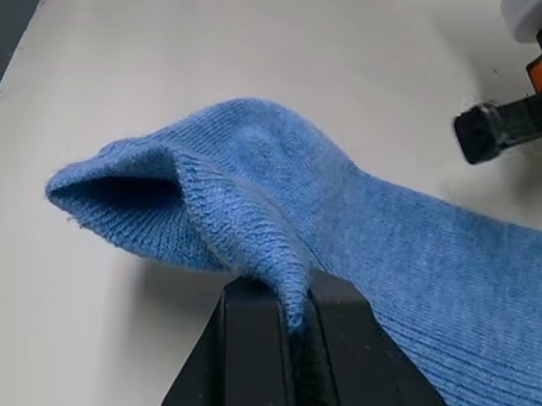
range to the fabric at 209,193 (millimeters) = 95
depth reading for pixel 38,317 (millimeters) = 129
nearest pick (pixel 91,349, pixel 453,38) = pixel 91,349
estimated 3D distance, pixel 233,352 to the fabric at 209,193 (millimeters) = 34
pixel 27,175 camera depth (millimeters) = 156
